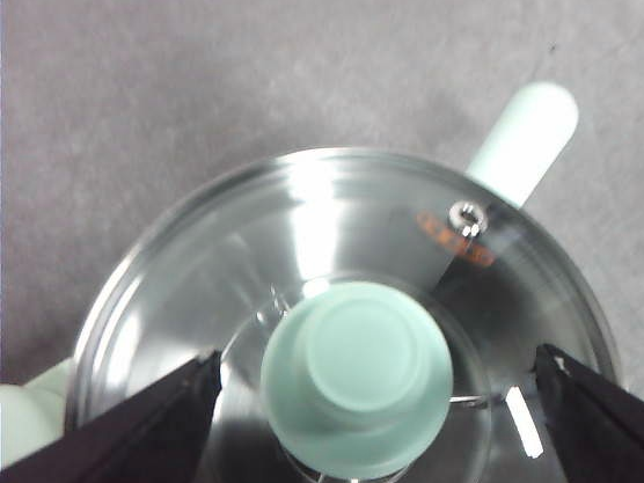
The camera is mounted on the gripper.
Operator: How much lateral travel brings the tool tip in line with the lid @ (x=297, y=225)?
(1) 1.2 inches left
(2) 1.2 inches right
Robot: (1)
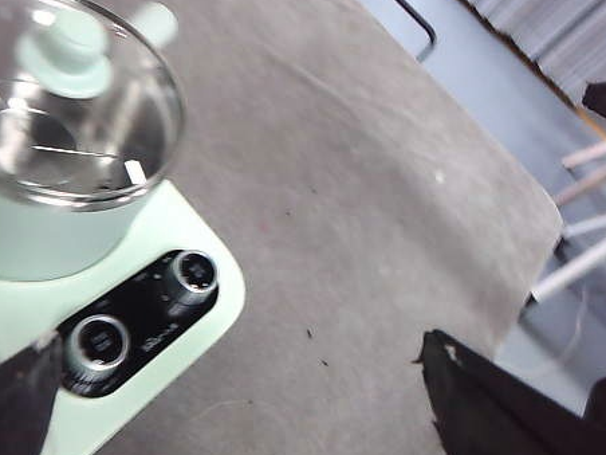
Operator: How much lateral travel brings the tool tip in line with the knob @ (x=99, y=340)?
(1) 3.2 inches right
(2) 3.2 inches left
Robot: (2)
